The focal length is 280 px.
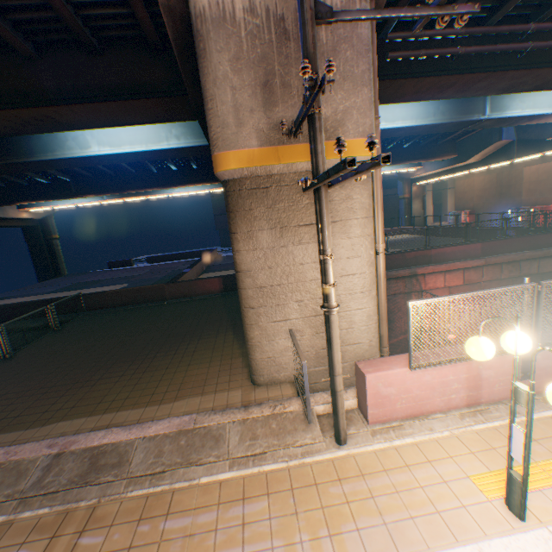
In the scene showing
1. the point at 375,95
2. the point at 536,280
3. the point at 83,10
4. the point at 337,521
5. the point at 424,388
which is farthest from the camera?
the point at 536,280

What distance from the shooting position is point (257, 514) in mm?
3633

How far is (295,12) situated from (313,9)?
203 centimetres

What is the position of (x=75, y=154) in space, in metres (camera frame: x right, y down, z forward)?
(-9.70, -5.86, 13.35)

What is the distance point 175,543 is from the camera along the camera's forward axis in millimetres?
3402

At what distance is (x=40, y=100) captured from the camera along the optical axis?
822 cm

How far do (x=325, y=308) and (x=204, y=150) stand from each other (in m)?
13.7

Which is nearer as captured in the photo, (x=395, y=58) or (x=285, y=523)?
(x=285, y=523)

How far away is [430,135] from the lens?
80.5 feet

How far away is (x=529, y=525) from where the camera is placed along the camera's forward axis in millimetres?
3162

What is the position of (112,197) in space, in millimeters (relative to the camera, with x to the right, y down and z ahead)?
(-17201, -8306, 29047)

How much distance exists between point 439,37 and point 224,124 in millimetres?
8696

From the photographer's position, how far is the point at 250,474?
4.21 meters

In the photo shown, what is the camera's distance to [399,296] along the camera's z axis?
52.6 feet

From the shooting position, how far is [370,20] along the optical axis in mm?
3525

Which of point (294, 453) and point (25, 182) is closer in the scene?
point (294, 453)

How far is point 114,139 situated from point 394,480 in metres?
16.5

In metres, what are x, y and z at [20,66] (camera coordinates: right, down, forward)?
(-7.43, -6.07, 8.02)

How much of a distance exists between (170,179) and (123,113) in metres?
15.9

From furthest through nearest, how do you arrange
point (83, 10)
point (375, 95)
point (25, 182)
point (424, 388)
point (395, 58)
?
1. point (25, 182)
2. point (395, 58)
3. point (83, 10)
4. point (375, 95)
5. point (424, 388)

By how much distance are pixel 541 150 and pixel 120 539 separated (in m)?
30.4

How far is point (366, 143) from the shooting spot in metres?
2.57

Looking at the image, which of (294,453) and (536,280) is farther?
(536,280)
